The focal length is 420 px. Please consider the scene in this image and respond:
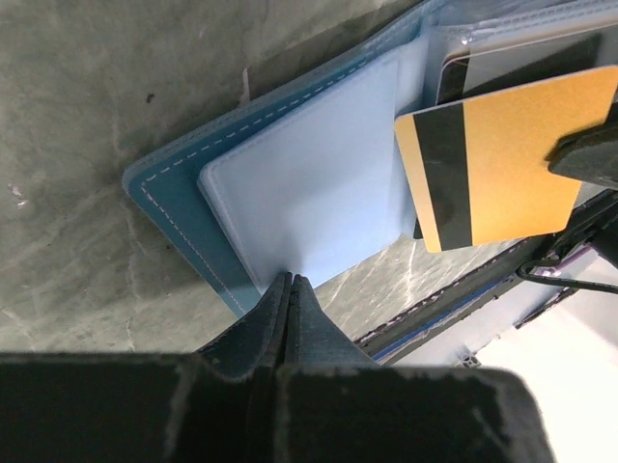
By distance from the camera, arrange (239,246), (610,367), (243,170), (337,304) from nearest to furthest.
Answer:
(243,170) < (239,246) < (337,304) < (610,367)

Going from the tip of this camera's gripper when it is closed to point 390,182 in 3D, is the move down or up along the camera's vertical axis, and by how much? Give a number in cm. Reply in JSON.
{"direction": "up", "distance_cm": 3.4}

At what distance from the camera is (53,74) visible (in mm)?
68

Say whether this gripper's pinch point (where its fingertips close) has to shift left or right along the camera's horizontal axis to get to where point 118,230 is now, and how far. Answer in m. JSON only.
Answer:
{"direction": "left", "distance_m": 0.040}

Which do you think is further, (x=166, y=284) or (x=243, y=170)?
(x=166, y=284)

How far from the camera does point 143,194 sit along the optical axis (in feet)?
0.299

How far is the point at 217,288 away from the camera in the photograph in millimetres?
132

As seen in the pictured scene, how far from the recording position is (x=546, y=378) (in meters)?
1.022

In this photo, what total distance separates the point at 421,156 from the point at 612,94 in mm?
49

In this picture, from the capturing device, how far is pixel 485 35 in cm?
9.5

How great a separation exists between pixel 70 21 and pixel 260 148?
0.044 m

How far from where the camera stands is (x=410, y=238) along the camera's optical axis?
20.3 cm

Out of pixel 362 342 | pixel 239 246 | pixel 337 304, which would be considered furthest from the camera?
pixel 362 342

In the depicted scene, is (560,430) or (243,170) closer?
(243,170)

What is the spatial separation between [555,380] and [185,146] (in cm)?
118.7

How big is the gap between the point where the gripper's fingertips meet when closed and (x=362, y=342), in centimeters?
16.2

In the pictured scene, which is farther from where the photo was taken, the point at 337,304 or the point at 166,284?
the point at 337,304

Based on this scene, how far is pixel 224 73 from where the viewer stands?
0.277 feet

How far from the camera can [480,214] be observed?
150 millimetres

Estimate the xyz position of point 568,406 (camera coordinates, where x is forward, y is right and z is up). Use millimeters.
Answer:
(990, 626, -423)

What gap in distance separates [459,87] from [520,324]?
0.908 meters

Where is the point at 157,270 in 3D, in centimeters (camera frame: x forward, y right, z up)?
(11.8, -4.3, -1.1)

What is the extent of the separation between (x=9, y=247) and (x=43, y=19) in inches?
1.92

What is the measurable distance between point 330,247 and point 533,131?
0.238 ft

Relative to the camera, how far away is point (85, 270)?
103 mm

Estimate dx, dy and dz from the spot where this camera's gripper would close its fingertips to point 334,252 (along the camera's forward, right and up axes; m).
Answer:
(0.005, 0.015, 0.011)

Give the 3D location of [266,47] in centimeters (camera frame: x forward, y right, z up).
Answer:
(8.5, -0.9, 3.8)
